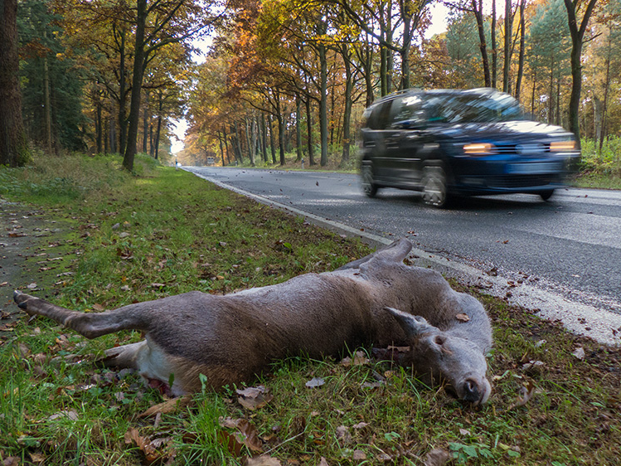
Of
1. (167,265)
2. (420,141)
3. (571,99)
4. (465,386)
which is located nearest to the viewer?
(465,386)

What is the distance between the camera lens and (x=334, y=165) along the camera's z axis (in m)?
32.7

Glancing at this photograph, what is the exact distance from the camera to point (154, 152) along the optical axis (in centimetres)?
5671

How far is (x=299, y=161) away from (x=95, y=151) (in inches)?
807

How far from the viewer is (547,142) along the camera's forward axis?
7086 millimetres

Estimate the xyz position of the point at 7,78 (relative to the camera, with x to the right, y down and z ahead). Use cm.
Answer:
(-863, -442, 1249)

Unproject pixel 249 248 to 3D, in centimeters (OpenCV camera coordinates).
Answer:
(-68, 17, 479)

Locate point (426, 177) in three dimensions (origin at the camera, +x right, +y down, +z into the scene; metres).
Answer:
(2.35, -1.11, 8.26)

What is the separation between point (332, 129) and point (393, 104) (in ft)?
141

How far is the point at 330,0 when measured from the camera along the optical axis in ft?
58.9

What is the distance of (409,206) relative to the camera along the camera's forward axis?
8380 millimetres

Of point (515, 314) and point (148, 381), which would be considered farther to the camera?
point (515, 314)

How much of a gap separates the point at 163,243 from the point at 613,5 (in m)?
47.0

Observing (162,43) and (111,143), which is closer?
(162,43)

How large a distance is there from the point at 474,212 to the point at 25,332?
6.52 m

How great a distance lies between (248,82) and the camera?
105ft

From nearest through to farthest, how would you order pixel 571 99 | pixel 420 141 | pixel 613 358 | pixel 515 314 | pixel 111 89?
1. pixel 613 358
2. pixel 515 314
3. pixel 420 141
4. pixel 571 99
5. pixel 111 89

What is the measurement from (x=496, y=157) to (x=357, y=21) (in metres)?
13.9

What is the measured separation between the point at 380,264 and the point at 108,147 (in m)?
53.3

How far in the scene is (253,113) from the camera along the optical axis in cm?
5085

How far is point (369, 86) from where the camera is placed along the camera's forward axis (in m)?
25.9

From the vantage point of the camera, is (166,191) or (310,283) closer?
(310,283)

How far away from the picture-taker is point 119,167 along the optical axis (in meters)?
19.6
